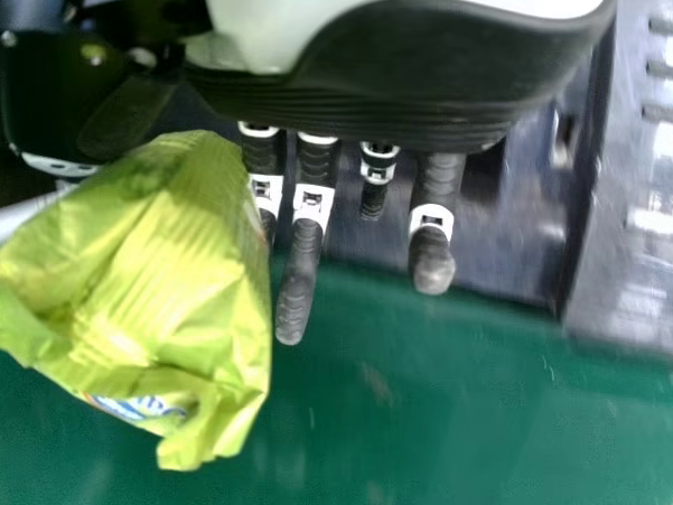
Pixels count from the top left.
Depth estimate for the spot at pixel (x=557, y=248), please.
18.0 centimetres
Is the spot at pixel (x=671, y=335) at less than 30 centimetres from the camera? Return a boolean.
true
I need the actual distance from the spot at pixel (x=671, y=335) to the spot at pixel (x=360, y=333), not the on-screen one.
13.9 centimetres
